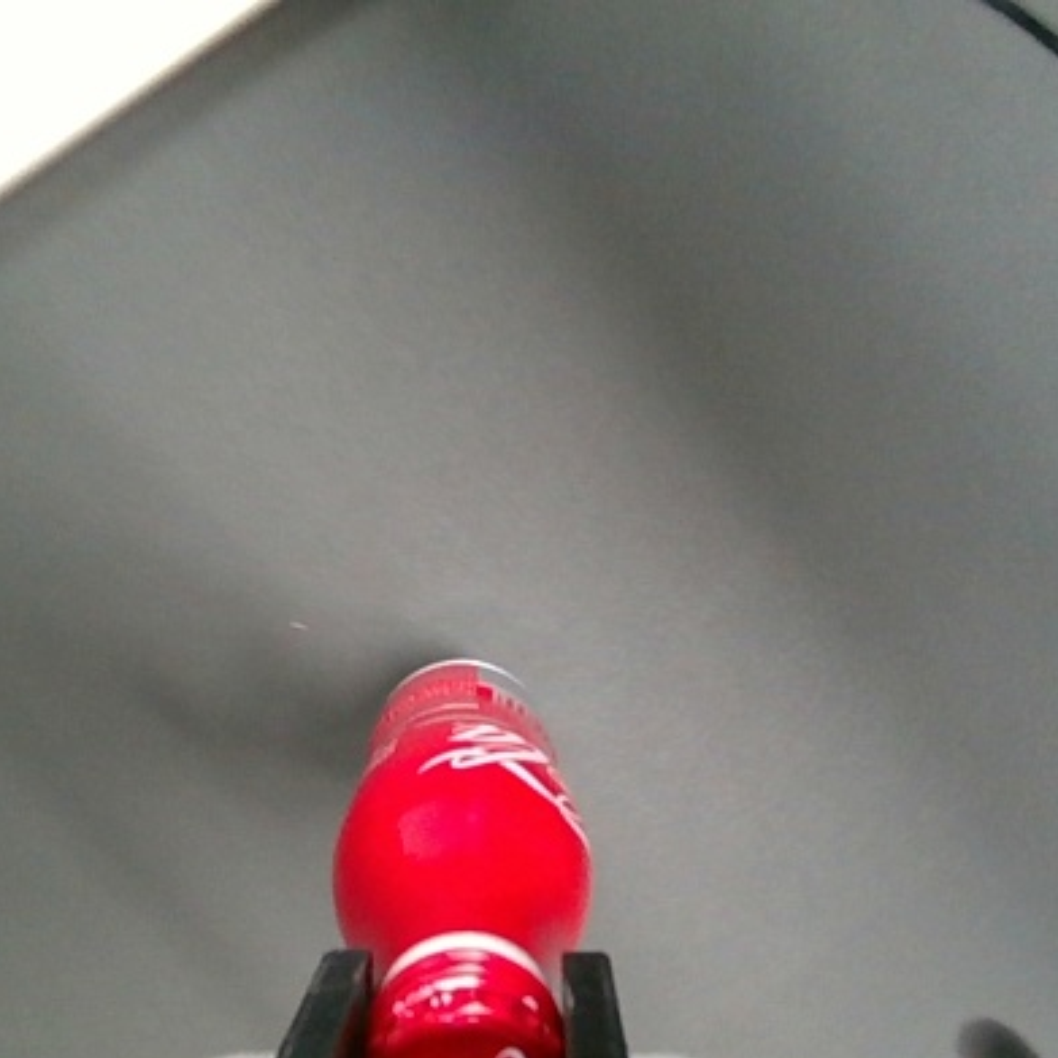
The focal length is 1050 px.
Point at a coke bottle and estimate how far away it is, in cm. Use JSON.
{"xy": [458, 907], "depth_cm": 15.2}
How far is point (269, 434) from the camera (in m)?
0.315
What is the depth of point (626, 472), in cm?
33.8
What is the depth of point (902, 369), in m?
0.354
